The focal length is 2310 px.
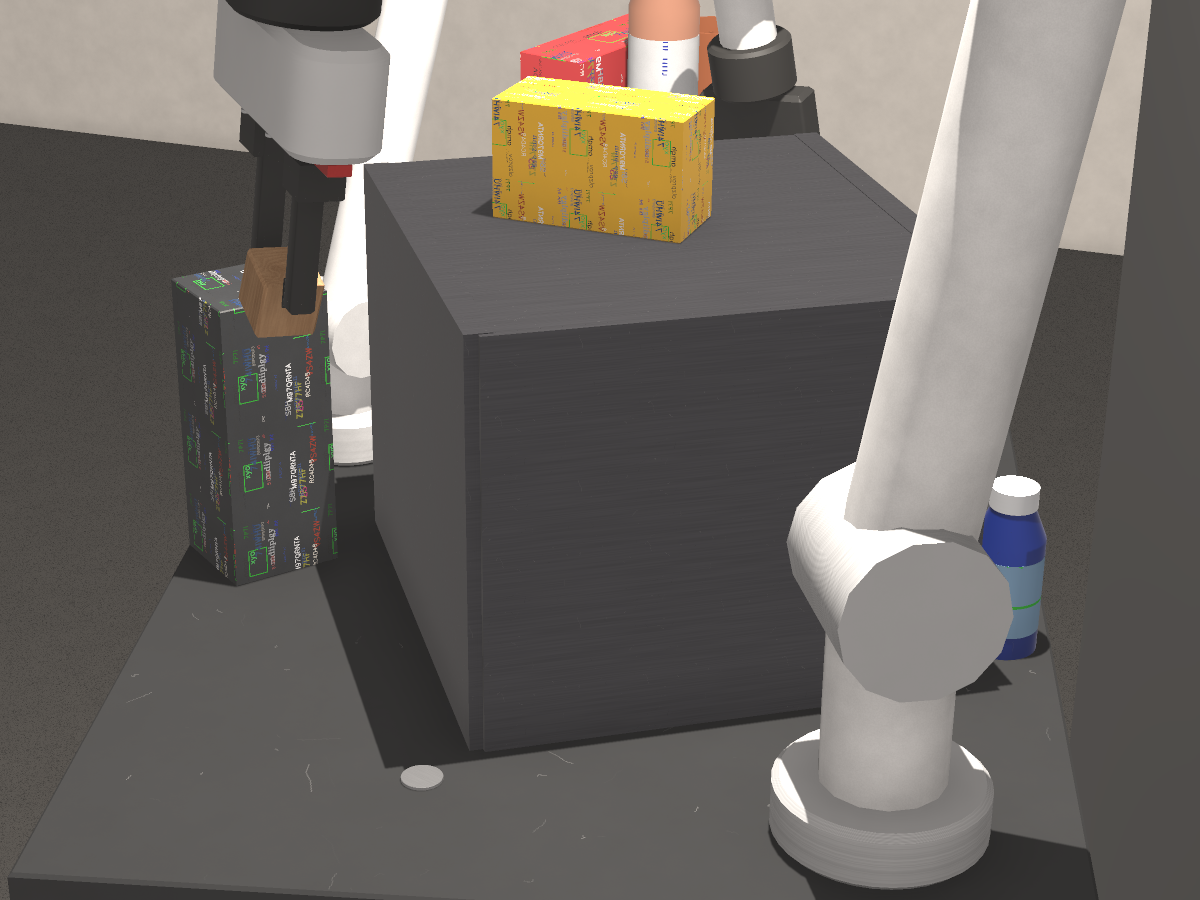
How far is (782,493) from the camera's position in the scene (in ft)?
4.32

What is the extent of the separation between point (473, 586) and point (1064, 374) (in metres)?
3.05

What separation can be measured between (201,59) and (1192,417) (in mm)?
3874

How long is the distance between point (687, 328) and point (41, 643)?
2.19 metres

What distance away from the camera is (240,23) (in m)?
1.03

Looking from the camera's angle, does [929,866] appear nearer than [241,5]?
No

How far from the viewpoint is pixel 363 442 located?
1.68 m

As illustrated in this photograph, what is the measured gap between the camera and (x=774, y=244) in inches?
53.84

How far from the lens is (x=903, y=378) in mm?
1136

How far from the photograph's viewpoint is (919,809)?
1222 mm

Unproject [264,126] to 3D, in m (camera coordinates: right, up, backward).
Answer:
(-0.147, 0.141, -1.010)

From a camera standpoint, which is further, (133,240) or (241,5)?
(133,240)

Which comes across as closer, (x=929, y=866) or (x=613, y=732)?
(x=929, y=866)

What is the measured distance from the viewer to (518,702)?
1327 millimetres

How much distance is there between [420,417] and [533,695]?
0.603 ft

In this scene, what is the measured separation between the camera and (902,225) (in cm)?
140.0

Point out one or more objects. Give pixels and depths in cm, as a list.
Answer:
- cube (269, 295): 105.5 cm
- bottle (1017, 556): 140.9 cm

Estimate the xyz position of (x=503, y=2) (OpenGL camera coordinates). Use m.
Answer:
(-0.210, 0.972, -5.021)
